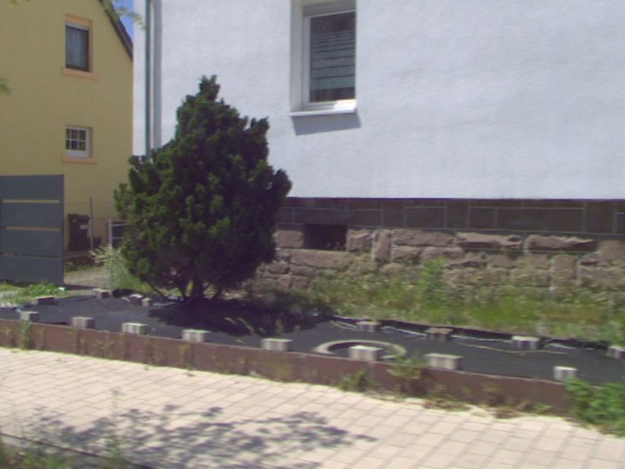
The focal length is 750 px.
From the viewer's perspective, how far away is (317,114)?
9.08 metres

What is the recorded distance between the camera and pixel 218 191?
7.47m

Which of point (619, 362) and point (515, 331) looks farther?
point (515, 331)

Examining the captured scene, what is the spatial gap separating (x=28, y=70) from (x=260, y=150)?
1222 cm

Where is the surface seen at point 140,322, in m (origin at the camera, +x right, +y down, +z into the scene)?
(-1.85, 0.90, 7.89)

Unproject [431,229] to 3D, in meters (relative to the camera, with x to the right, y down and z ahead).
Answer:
(1.32, -0.06, 8.59)

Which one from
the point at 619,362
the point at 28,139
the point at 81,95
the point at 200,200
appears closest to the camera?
the point at 619,362

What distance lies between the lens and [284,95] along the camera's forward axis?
933cm

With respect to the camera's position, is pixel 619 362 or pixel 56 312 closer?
pixel 619 362

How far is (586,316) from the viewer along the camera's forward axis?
764cm

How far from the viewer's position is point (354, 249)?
355 inches

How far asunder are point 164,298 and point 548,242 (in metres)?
4.12

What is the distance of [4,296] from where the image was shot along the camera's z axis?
441 inches

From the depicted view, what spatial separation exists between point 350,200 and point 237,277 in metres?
1.89

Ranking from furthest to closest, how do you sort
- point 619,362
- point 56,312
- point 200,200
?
point 56,312 > point 200,200 > point 619,362

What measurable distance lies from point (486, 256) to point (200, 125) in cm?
335

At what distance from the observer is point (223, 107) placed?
26.6 feet

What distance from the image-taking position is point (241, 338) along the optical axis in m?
7.32

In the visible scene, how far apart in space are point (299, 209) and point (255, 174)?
1.55 metres

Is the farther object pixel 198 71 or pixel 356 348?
pixel 198 71

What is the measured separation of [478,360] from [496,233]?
6.20ft

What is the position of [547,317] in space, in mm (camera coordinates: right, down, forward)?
(2166, 741, 7199)

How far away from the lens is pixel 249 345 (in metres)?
6.98
